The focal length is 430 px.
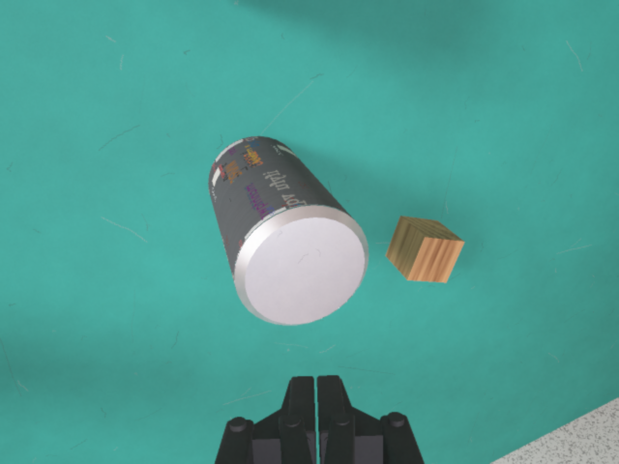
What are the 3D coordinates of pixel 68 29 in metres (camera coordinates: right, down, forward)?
(-0.129, -0.108, 0.229)

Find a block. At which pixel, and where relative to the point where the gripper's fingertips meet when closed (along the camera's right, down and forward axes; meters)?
(424,249), offset (0.085, -0.046, 0.180)

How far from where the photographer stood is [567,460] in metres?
0.580

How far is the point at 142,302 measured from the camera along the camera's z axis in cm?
31.8

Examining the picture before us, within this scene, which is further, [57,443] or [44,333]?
[57,443]

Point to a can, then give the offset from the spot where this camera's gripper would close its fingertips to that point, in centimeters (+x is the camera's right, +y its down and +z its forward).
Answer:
(283, 234), offset (-1.3, -5.8, 3.8)

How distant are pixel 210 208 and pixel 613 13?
0.338 meters

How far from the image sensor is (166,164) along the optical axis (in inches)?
10.91

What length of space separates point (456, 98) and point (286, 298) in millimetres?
213

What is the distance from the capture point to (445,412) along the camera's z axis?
50.8cm

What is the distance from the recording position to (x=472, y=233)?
0.388 m

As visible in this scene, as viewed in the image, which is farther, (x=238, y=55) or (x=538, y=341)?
(x=538, y=341)

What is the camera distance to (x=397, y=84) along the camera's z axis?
0.984 feet

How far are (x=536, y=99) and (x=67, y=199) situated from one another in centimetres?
35.1

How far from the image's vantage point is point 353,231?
0.642ft

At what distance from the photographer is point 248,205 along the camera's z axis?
0.670 ft

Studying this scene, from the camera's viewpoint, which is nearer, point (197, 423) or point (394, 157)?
point (394, 157)

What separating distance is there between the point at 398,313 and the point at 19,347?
1.012ft

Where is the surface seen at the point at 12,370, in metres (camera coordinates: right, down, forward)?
(-0.216, 0.101, 0.311)
